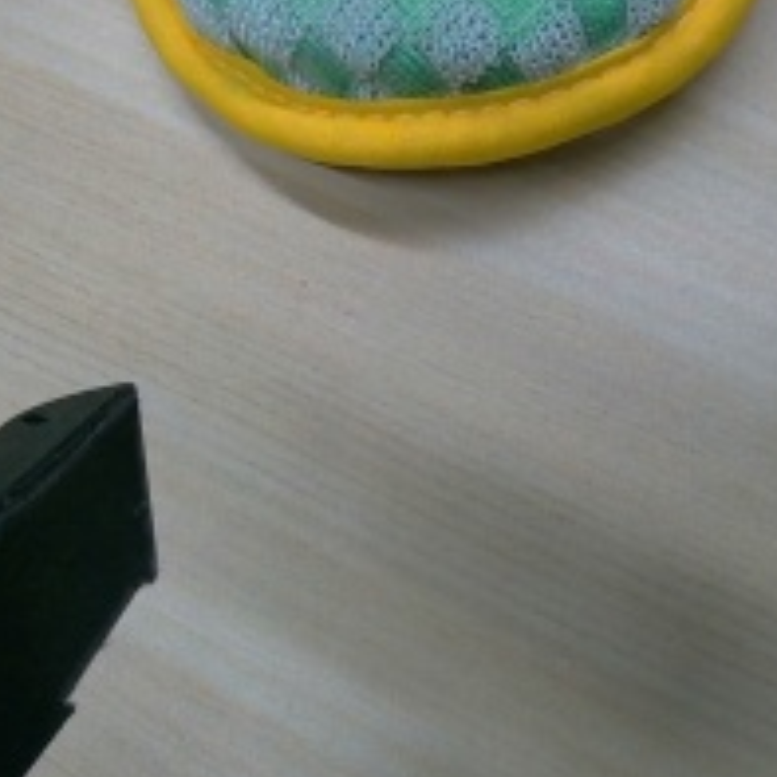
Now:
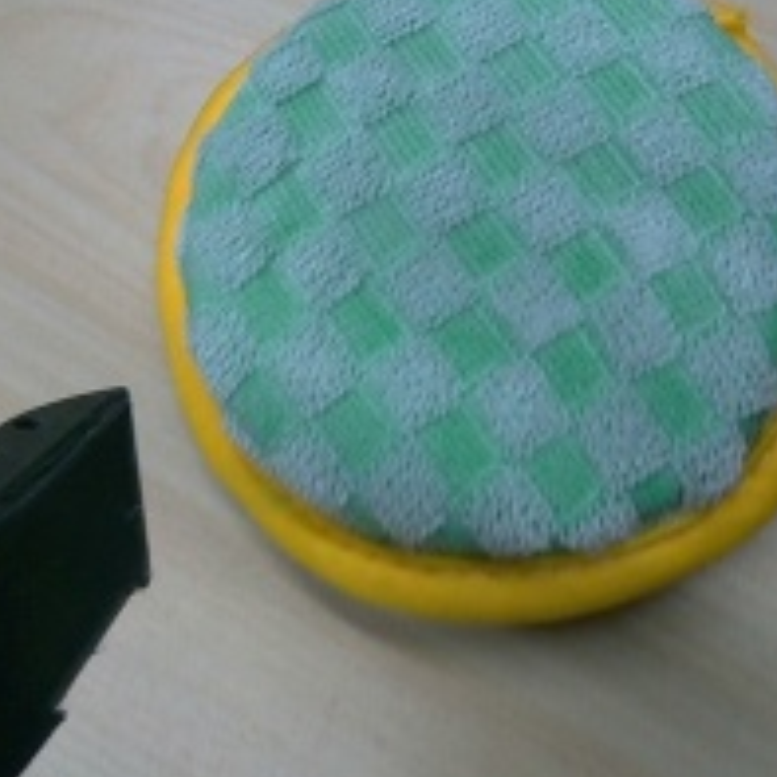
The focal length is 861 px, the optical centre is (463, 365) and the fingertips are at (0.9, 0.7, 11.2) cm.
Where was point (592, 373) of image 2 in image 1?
out of view
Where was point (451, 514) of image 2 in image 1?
[402, 33]
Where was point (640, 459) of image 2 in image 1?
out of view
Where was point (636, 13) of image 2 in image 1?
out of view
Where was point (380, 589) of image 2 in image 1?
[339, 147]
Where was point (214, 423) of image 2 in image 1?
[168, 4]
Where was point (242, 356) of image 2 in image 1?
out of view
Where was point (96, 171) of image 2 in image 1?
out of view
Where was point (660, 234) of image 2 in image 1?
out of view
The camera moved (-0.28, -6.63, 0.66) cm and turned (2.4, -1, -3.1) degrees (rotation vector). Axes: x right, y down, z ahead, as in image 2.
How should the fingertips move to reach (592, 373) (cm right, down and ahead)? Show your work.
Match in image 1: out of view, so can't triangulate
Estimated depth ≈ 12.6 cm
Right of the camera = (x − centre x) × depth / focal length = (592 − 463) × 12.6 / 861 = 1.9 cm
Down from the camera = (y − centre y) × depth / focal length = (373 − 365) × 12.6 / 861 = 0.1 cm
From the fingertips = (right, down, depth) − fingertips = (1.9, 0.1, 12.6) − (0.9, 0.7, 11.2) = (1.0, -0.6, 1.4) cm
Between the fingers? maybe
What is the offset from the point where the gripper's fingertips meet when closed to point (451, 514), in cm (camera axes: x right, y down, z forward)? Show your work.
Match in image 1: (402, 33)
Lens distortion: small
With the camera's turn undone = (402, 33) rotated by (-2.4, 1, 3.1) degrees = (435, 72)
Parallax in y = 72 − 514 = -442 px
Pixels from centre = 72 − 365 = -293 px
Depth = (focal length × move down − pixels from centre × move ahead) / parallax = (861 × (-6.63) − (-293) × 0.66) / (-442) = (-5708.43 − (-193.38)) / (-442) = -5515.05 / (-442) = 12.5 cm
Right of the camera = (x − centre x) × depth / focal length = (451 − 463) × 12.5 / 861 = -0.2 cm
Down from the camera = (y − centre y) × depth / focal length = (514 − 365) × 12.5 / 861 = 2.2 cm
From the fingertips = (right, down, depth) − fingertips = (-0.2, 2.2, 12.5) − (0.9, 0.7, 11.2) = (-1.1, 1.5, 1.3) cm
Between the fingers? no
